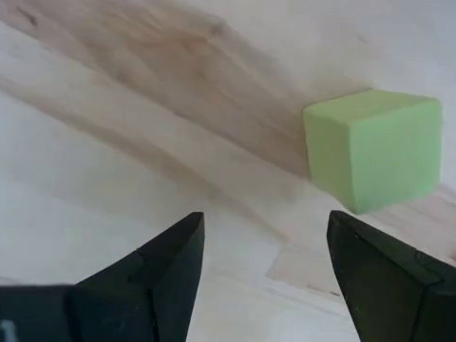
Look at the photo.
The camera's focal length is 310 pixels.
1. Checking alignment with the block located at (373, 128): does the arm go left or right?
Right
